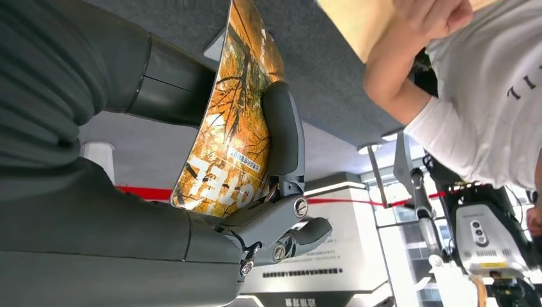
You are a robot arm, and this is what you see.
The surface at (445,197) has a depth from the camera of 168 cm.
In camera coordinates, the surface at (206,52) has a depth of 184 cm.
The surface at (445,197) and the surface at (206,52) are 179 cm apart.
